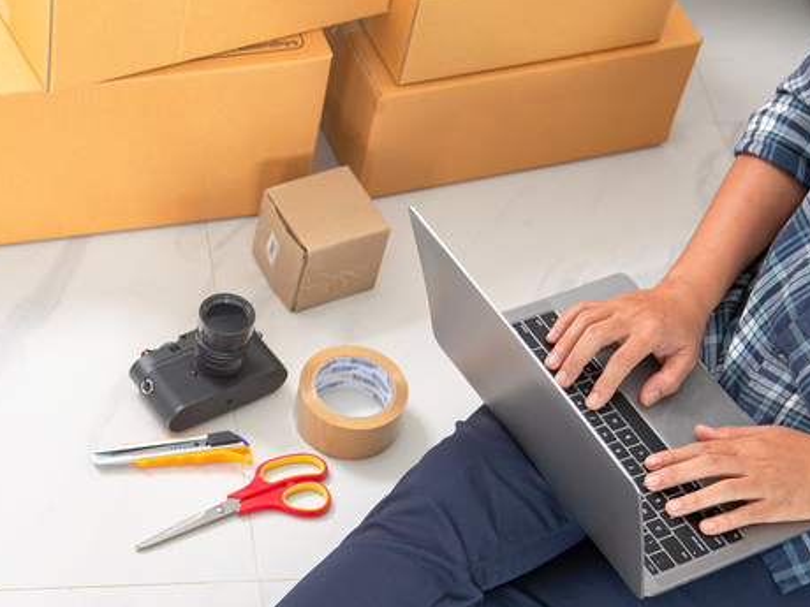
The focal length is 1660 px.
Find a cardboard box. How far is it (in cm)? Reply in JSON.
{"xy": [502, 111], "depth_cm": 209.5}
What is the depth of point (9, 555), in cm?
181.1
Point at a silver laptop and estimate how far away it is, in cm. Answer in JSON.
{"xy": [592, 437], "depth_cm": 141.2}
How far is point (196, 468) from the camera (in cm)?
189.6
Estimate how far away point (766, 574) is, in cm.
159.9
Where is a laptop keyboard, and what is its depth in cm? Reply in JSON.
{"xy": [633, 460], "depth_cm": 154.4}
